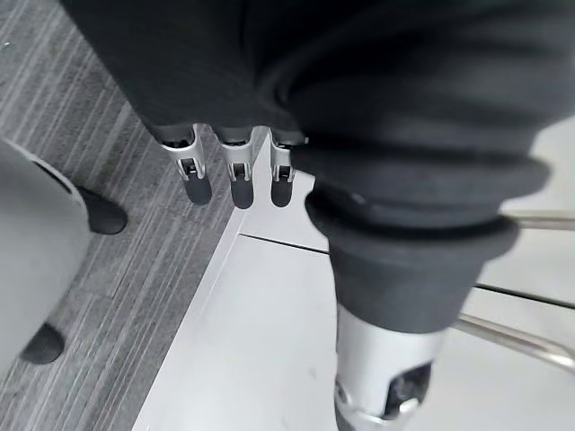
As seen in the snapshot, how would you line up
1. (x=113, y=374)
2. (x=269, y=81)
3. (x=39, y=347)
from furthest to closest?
(x=113, y=374), (x=39, y=347), (x=269, y=81)

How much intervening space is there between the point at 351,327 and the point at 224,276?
19.51 inches

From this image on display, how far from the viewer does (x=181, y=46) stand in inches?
2.42

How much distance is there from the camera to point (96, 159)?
475 mm

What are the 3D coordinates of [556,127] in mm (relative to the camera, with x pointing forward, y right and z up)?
(151, 145, 53)

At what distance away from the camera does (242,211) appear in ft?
1.914

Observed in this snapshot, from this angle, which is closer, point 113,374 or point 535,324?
point 535,324

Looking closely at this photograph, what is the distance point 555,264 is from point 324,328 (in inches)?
7.03

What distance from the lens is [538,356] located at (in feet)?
0.401

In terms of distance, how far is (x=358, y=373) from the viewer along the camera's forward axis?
0.242 feet

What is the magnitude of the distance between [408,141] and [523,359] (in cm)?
13.9

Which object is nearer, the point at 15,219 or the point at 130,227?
the point at 15,219

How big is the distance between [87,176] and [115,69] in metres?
0.514

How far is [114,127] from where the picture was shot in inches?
18.91

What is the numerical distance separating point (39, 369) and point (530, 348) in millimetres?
687

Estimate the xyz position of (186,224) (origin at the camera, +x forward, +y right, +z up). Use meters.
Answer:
(0.564, -0.227, -0.004)

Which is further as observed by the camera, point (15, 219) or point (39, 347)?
point (39, 347)

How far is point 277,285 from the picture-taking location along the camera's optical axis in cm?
36.4

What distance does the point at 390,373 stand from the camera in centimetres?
7.1

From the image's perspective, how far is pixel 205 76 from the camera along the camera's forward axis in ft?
0.228

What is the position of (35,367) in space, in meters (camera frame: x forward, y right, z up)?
(0.466, -0.455, -0.253)

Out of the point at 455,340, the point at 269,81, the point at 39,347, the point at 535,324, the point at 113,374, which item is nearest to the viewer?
the point at 269,81

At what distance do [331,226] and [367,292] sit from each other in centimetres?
1.8
